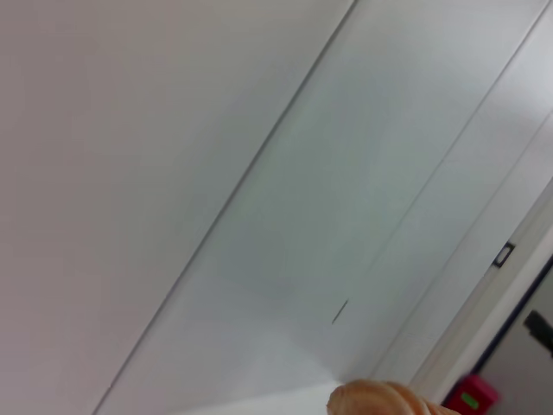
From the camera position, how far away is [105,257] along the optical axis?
0.378 meters

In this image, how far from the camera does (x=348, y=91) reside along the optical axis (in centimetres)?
48.4

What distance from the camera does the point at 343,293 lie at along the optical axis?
2.374 ft

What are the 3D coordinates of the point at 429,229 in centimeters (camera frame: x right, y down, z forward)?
(25.2, 3.1, 84.0)

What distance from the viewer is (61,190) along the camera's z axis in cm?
32.3

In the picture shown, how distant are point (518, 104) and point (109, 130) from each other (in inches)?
28.26

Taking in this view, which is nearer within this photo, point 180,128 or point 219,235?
point 180,128

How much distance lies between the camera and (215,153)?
402 millimetres

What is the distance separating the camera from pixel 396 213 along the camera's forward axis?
2.355 feet

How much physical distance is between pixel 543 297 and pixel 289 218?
90.78 inches

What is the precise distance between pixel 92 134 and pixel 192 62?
80 mm

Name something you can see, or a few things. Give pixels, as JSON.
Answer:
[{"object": "bread", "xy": [380, 401]}]

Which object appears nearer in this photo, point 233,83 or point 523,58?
point 233,83

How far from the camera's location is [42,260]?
1.120 ft

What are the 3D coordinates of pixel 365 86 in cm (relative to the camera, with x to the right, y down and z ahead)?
(9.0, -11.7, 50.2)

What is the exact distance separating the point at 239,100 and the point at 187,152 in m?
0.055

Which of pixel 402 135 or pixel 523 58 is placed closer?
pixel 402 135

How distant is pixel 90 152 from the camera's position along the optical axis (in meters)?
0.322
